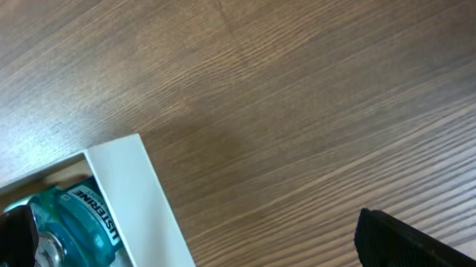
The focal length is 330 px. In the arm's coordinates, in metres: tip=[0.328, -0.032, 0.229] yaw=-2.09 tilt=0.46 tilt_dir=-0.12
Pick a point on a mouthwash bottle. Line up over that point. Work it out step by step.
Mouthwash bottle: pixel (80, 243)
Going straight down, the gripper lands at: (251, 133)
Gap right in the image ≈ -0.112 m
Gap up in the image ≈ -0.068 m
Image right, in the arm's axes = (cos(yaw), sin(yaw)) = (cos(-2.09), sin(-2.09)) = (-0.496, -0.868)
Image up, in the arm's axes = (-sin(yaw), cos(yaw)) = (0.868, -0.496)
Move = gap right * image right + gap up * image up = -0.112 * (-0.496, -0.868) + (-0.068) * (0.868, -0.496) = (-0.003, 0.131) m
New position = tip + move = (0.328, -0.032) + (-0.003, 0.131) = (0.325, 0.099) m
Distance to move = sqrt((-0.003)^2 + 0.131^2) = 0.131 m
Already lined up (within 0.02 m)? 0.131 >= 0.02, so no
